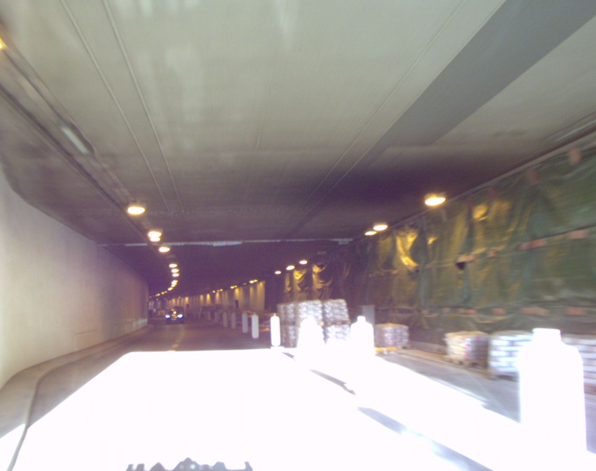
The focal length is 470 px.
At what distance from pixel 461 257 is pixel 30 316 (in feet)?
38.7

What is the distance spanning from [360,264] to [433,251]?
7.32 meters

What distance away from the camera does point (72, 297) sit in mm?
15184

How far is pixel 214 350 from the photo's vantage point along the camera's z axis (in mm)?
17036

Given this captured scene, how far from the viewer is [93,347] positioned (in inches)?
684

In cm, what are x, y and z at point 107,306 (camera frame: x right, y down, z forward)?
(-901, 328, 2056)

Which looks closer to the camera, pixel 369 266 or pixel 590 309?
pixel 590 309

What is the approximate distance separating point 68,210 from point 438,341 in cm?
1129

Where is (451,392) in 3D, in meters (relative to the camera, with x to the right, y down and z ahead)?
(2.73, 2.89, 8.69)

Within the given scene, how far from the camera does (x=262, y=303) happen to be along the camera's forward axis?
48.2m

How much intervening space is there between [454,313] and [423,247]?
2.74 metres

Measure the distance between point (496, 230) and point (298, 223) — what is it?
6.43 metres

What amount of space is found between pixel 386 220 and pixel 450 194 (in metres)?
3.74

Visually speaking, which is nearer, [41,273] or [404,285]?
[41,273]

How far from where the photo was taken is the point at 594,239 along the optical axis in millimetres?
9188

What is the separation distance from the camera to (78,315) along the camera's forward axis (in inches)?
615

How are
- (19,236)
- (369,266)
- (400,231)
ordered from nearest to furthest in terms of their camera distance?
(19,236), (400,231), (369,266)

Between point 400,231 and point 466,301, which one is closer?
point 466,301

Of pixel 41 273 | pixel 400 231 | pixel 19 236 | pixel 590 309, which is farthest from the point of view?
pixel 400 231

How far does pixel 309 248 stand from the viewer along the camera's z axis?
23653mm

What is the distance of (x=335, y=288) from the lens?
25.8 m

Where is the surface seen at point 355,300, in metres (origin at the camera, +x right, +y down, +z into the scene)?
(2.53, 3.13, 22.53)

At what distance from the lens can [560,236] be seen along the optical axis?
1015cm
